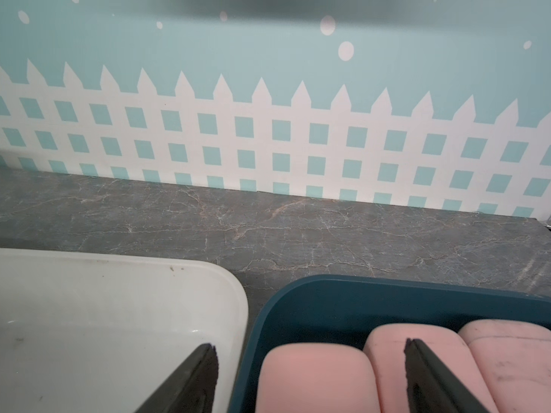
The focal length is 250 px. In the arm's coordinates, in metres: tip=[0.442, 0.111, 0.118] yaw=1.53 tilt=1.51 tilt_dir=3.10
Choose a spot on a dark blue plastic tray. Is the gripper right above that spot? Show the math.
Dark blue plastic tray: at (343, 289)
Where the gripper would land: (307, 402)
Error right in the picture ≈ 0.027 m
Error up in the picture ≈ 0.081 m
Picture right, in the arm's axes = (cos(yaw), sin(yaw)) = (cos(1.53), sin(1.53)) = (0.041, 0.999)
Picture up, in the arm's axes = (-sin(yaw), cos(yaw)) = (-0.999, 0.041)
Move = error right * picture right + error up * picture up = 0.027 * (0.041, 0.999) + 0.081 * (-0.999, 0.041) = (-0.080, 0.030) m
Target = tip + move = (0.442, 0.111) + (-0.080, 0.030) = (0.362, 0.141) m
Length of the move = sqrt((-0.080)^2 + 0.030^2) = 0.085 m
Lined up (within 0.02 m)? 0.085 >= 0.02, so no
